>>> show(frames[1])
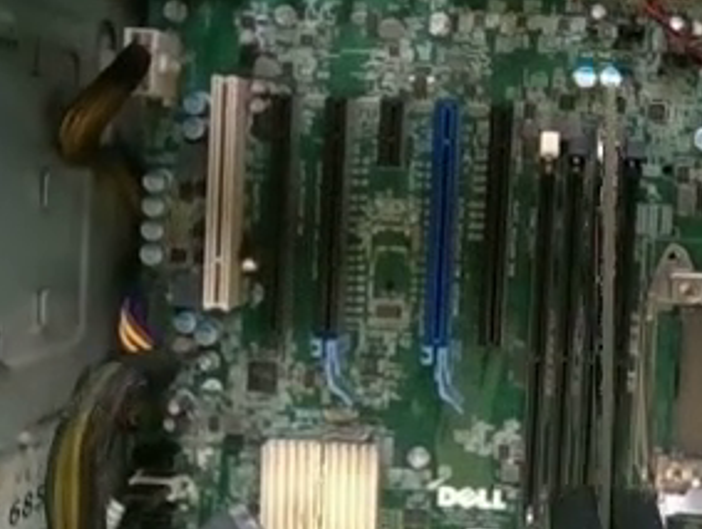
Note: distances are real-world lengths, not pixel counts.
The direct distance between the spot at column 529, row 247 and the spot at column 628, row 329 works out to 4.8 cm.
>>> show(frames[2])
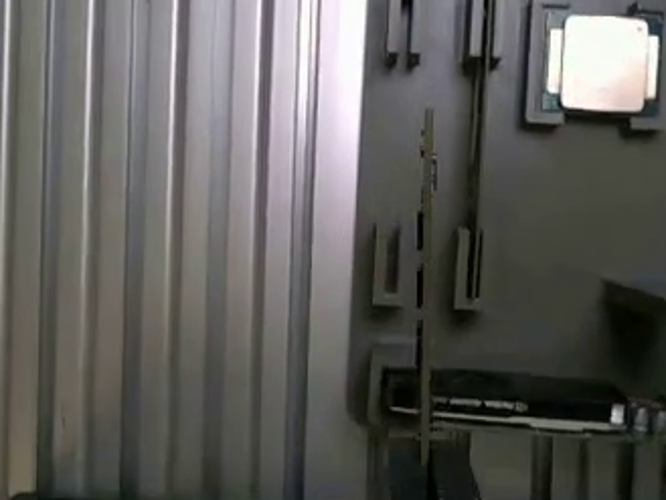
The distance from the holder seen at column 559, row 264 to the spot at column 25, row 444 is 26.4 cm.
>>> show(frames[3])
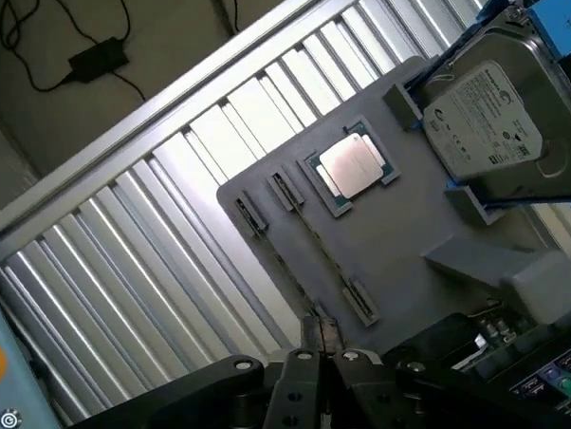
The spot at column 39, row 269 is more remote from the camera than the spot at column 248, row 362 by 22.1 cm.
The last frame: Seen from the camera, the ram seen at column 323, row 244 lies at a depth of 31.1 cm.
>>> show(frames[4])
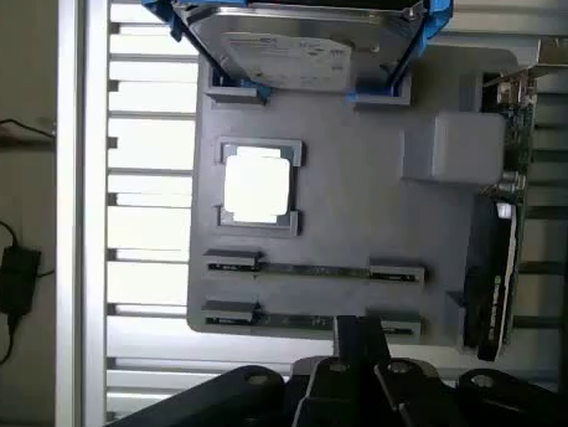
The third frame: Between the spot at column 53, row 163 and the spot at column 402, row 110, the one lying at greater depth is the spot at column 53, row 163.
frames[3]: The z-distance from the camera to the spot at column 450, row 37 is 31.5 cm.
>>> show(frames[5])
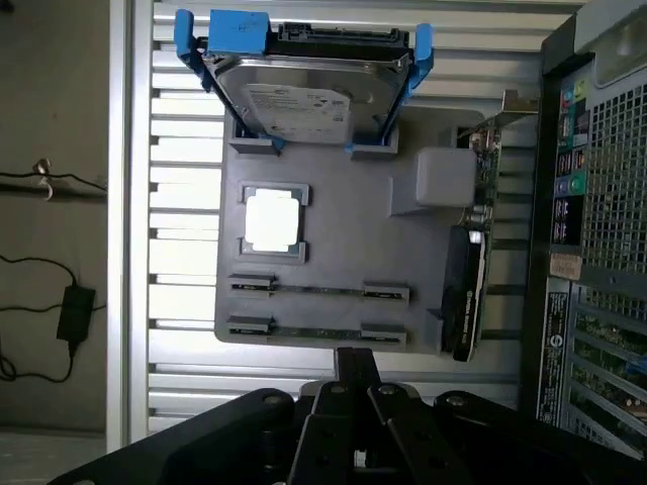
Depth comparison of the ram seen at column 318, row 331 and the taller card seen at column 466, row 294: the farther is the ram.
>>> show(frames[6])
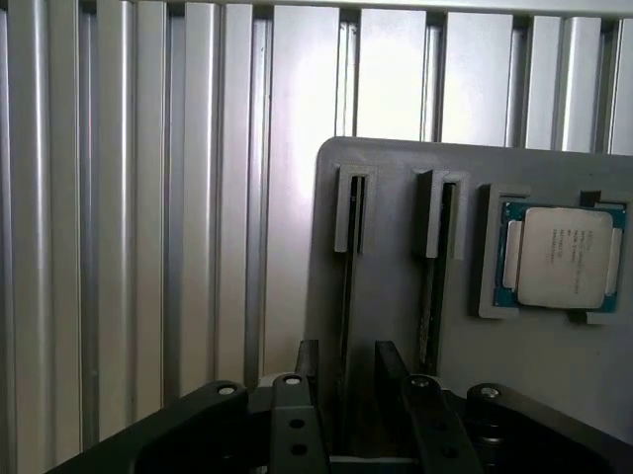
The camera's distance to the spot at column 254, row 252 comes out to 18.5 cm.
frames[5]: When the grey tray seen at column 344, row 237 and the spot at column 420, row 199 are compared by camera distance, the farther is the grey tray seen at column 344, row 237.
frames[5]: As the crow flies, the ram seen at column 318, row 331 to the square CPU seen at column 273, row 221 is 10.0 cm.
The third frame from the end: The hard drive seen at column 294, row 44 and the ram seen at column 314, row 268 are 16.5 cm apart.
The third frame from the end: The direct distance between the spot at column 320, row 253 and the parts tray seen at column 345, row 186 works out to 4.9 cm.
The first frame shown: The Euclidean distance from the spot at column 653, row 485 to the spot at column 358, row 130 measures 17.5 cm.
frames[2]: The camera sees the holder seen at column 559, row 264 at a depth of 36.5 cm.
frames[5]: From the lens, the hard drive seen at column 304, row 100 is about 22.8 cm away.
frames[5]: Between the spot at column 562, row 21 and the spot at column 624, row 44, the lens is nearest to the spot at column 624, row 44.
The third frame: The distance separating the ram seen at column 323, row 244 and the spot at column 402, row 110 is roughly 12.2 cm.
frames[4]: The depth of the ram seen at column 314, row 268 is 33.6 cm.
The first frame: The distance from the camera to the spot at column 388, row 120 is 36.5 cm.
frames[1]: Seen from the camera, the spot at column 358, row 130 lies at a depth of 37.3 cm.
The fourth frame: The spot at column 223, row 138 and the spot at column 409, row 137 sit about 12.2 cm from each other.
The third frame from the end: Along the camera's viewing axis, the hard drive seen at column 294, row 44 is 21.8 cm out.
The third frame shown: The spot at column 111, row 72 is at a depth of 112.3 cm.
